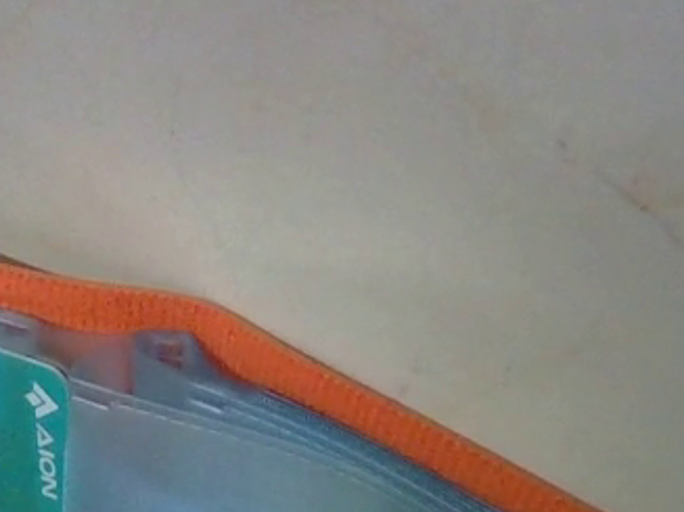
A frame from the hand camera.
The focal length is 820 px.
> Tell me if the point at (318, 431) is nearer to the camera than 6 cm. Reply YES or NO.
NO
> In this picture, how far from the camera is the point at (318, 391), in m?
It's roughly 0.094 m from the lens.
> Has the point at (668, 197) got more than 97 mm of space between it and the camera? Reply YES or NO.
NO
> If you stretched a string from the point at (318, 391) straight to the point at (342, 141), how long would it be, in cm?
Roughly 2.9 cm in a straight line.
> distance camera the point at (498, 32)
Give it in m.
The point at (498, 32) sits about 0.071 m away.
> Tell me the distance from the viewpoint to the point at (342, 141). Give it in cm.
I'd estimate 8.4 cm.
